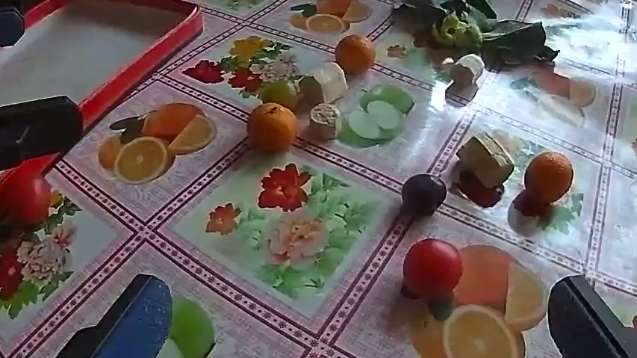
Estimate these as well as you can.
Operator: For someone looking through this camera's viewfinder, is the red tomato @ (432, 267) on their right or left?
Robot: right
Operator: If this photo were flipped horizontally, left to right, would the red tomato @ (432, 267) be on the left or right side of the orange @ (270, 125)?
Robot: left
Operator: Were the photo reflected across its horizontal midline, where would the green fruit @ (191, 328) end up, right or left?
Robot: left
